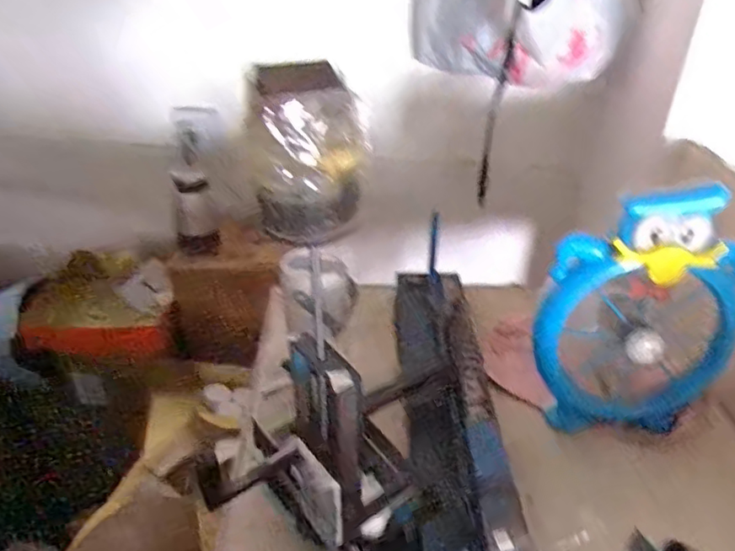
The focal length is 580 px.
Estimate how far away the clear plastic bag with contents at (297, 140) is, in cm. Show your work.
Opposite edges: (308, 60), (308, 245)
Real size ~ 9.7 cm
Size in pixels = 245 - 60 = 185 px
Distance = focal length * real size / size in pixels = 580 * 9.7 / 185 = 30.4 cm
